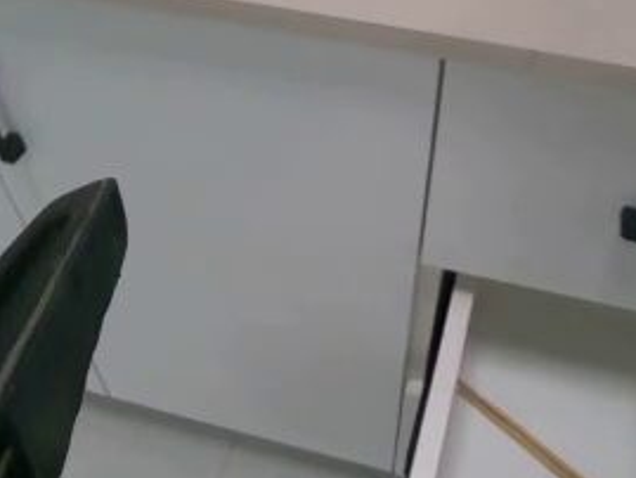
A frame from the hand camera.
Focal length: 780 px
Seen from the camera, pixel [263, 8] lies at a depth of 434 millimetres.
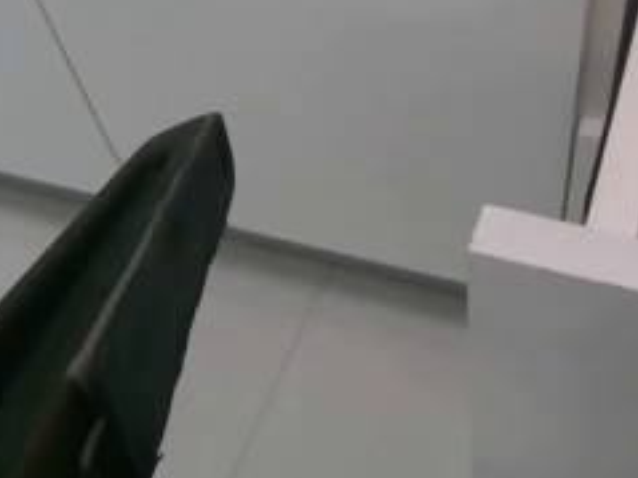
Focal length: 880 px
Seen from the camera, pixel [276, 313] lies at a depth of 790 millimetres.
